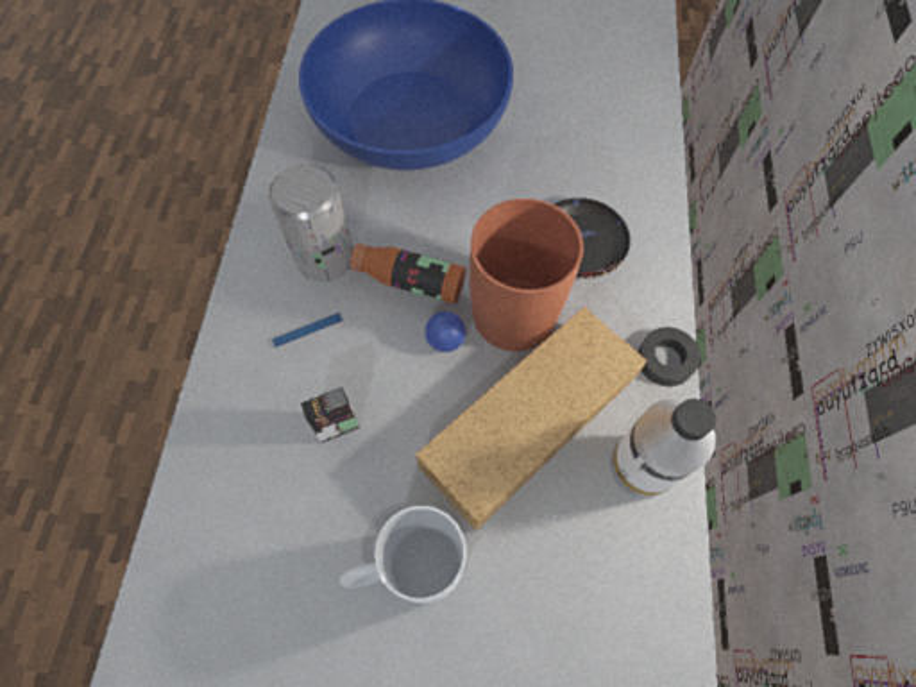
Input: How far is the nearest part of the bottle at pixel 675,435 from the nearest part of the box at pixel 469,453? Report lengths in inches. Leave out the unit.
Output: 1.3
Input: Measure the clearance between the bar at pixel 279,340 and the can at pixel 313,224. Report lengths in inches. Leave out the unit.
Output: 1.6
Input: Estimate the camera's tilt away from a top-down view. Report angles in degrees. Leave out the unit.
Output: 25
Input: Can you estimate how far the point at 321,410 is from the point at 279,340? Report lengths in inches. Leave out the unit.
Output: 5.6
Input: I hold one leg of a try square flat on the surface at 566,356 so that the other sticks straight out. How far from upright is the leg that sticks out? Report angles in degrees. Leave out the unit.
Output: 0
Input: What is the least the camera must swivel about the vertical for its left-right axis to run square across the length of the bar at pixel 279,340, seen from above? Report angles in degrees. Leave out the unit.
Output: 64
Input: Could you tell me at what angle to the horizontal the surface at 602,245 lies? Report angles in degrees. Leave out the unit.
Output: 0
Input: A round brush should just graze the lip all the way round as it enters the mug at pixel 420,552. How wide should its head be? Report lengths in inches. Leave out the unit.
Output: 2.6
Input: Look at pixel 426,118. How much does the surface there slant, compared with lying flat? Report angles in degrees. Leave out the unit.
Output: 0
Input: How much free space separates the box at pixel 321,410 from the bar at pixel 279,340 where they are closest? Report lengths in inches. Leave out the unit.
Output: 4.0
